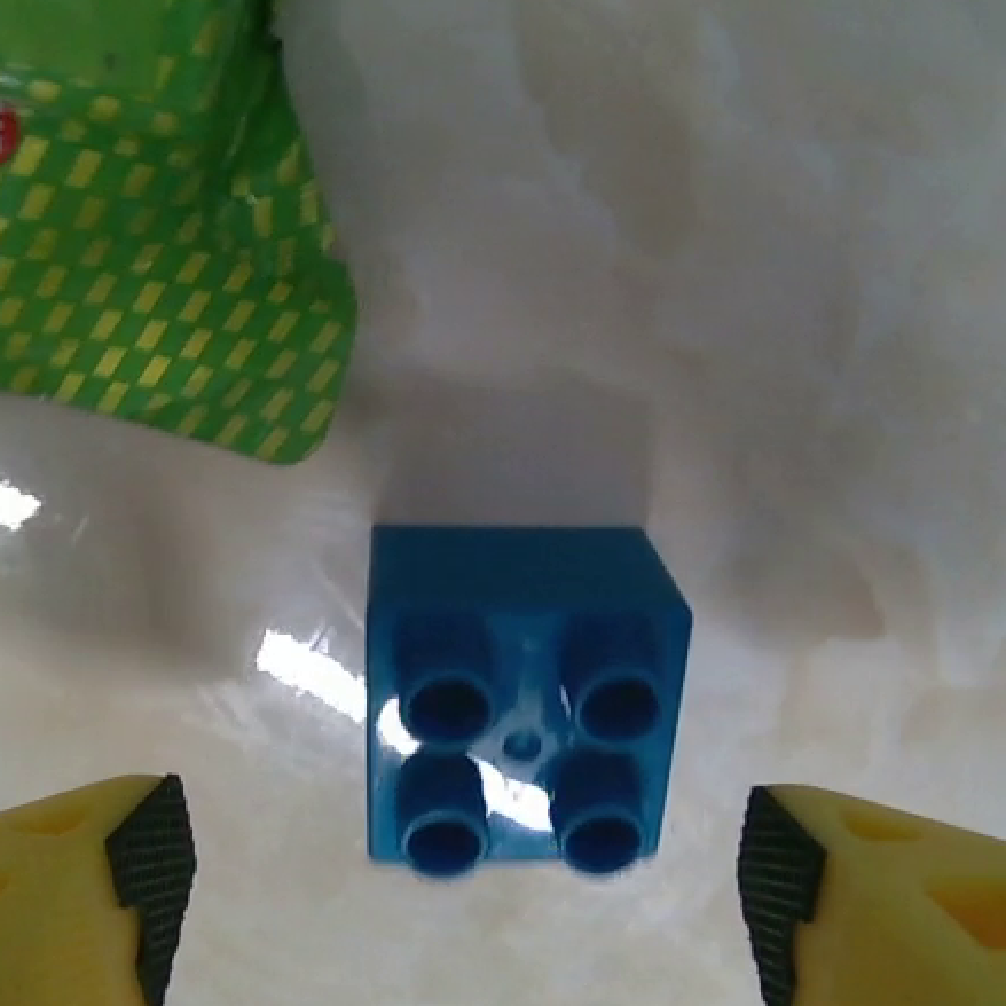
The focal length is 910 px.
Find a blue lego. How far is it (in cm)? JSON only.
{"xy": [528, 647], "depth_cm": 8.6}
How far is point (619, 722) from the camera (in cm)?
8.6
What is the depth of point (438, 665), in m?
0.08
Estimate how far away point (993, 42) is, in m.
0.09
